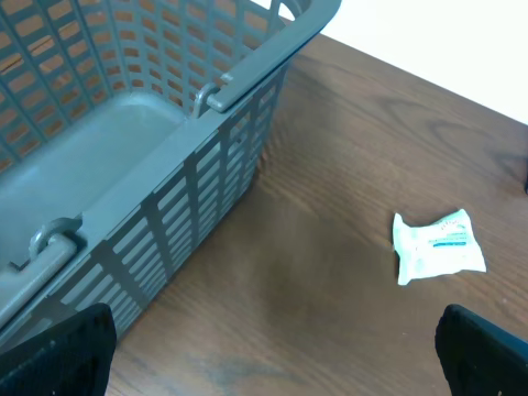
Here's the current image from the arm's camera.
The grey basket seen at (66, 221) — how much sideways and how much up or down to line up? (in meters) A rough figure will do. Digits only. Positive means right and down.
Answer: [-0.08, 0.00]
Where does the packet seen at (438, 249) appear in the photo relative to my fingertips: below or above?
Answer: above
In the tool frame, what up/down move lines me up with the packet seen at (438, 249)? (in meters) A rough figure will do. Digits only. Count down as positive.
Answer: 0.17
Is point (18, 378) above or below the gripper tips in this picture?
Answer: below
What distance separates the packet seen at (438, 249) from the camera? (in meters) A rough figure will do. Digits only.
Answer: 0.43
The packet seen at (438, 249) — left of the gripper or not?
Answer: no
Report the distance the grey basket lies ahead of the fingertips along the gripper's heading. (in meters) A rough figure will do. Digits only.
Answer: 0.05
